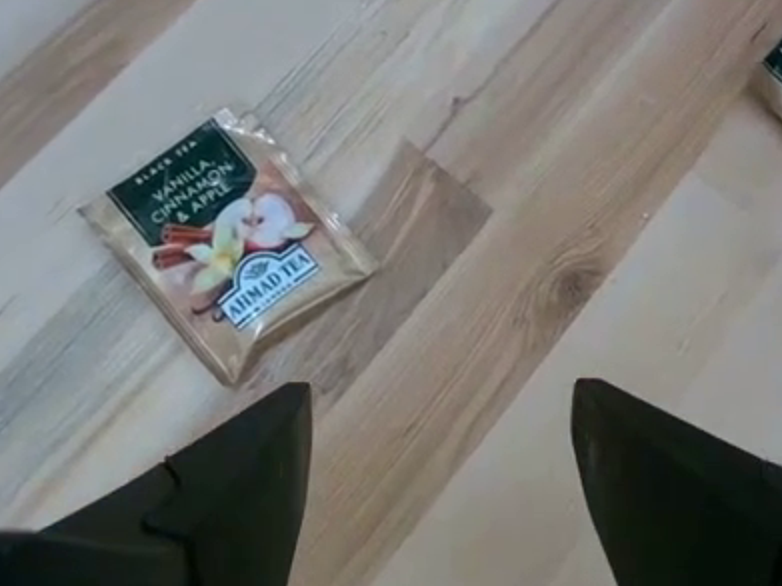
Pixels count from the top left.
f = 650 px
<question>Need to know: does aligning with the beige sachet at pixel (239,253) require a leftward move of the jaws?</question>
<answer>yes</answer>
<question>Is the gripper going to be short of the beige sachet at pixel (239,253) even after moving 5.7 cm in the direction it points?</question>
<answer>yes</answer>
